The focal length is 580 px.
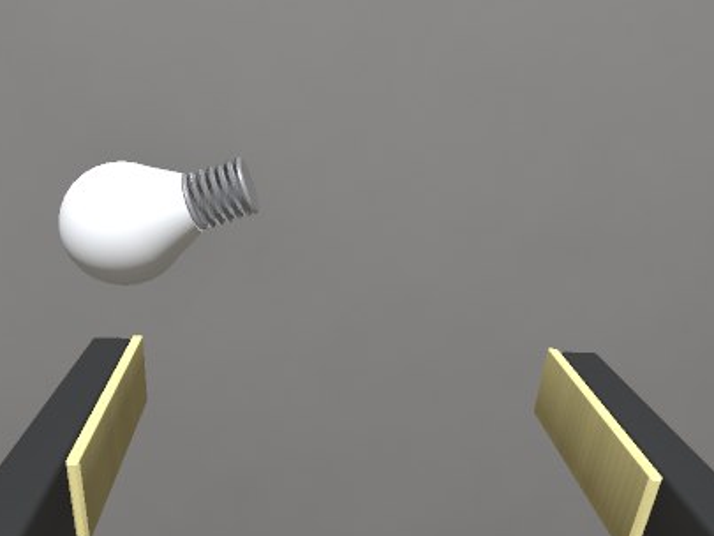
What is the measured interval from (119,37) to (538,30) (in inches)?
4.70

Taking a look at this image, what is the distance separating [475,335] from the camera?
7.99 inches

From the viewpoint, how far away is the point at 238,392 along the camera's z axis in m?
0.203

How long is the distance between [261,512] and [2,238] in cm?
13.7

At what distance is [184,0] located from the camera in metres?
0.159

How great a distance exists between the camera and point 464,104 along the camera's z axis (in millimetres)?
176

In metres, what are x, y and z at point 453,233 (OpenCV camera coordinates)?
(0.031, -0.011, 0.189)

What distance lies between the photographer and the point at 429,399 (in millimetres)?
210

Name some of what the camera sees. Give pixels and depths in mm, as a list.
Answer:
- bulb [147,215]: 148 mm

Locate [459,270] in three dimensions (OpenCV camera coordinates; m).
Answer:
(0.033, 0.001, 0.194)

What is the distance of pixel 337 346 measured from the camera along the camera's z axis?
0.656 ft

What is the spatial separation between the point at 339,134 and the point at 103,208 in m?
0.072

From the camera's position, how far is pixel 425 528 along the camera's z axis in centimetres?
23.0

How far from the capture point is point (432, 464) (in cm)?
22.0

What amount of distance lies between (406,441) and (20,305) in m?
0.144
